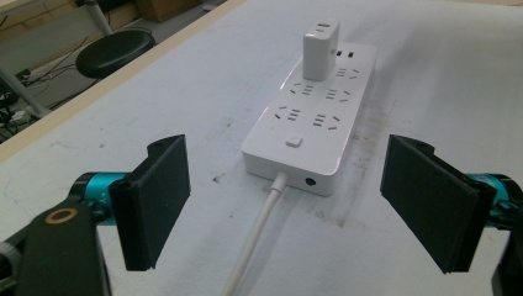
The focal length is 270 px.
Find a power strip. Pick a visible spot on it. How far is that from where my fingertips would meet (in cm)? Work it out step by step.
Where the fingertips would meet: pixel (284, 165), depth ≈ 11.4 cm
Power strip: pixel (296, 141), depth ≈ 23.5 cm
Ahead = object depth - fingertip depth = 23.5 - 11.4 = 12.1 cm
Right of the fingertips ≈ 2.1 cm
Down from the fingertips ≈ -1.4 cm
Distance = sqrt(ahead^2 + right^2 + down^2) = sqrt(12.1^2 + 2.1^2 + (-1.4)^2) = 12.4 cm
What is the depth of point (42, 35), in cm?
159.4
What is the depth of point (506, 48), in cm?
34.9
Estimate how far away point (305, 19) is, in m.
0.489
